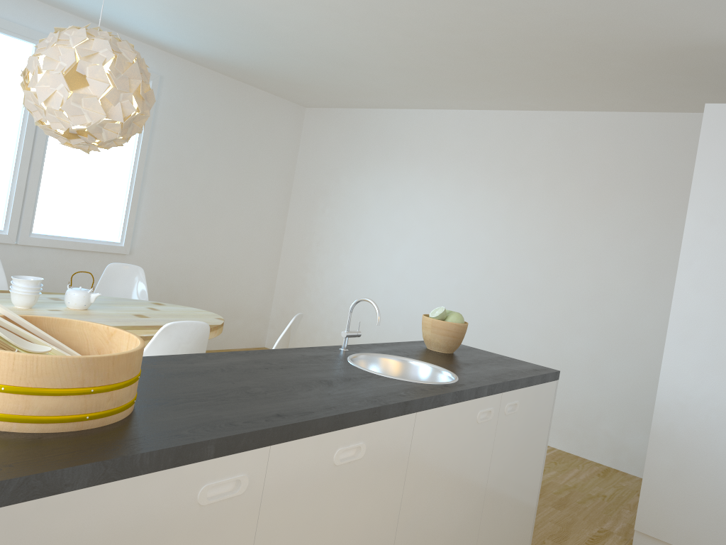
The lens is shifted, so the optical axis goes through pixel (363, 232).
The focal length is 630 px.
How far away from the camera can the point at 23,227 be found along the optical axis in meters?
4.71

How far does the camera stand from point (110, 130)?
3.14 metres

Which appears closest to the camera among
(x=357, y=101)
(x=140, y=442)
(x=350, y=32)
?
(x=140, y=442)

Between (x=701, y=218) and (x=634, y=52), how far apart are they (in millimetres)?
1039

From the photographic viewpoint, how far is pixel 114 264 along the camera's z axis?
460cm

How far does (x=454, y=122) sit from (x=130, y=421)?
498 centimetres

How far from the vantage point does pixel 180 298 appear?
5987 mm

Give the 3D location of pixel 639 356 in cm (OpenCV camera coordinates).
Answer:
(206, 92, 467)

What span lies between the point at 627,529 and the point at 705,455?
28.8 inches

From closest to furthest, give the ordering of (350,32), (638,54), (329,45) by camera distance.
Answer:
1. (638,54)
2. (350,32)
3. (329,45)

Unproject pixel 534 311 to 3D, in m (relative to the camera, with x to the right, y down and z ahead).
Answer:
(1.42, 0.65, 5.18)

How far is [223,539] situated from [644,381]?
13.5 ft

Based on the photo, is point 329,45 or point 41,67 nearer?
point 41,67

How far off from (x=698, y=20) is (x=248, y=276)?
15.8 ft

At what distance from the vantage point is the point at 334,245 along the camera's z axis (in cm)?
654

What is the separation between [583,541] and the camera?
3.32m

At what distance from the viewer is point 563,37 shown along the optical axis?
3.59 metres

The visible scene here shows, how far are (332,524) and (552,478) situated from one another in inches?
123

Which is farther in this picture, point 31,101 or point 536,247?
point 536,247

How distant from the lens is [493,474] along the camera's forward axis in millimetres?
2349

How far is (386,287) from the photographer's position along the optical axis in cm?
609

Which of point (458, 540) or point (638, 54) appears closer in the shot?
point (458, 540)

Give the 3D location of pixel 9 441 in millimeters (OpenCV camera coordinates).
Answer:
(-593, 350, 1052)
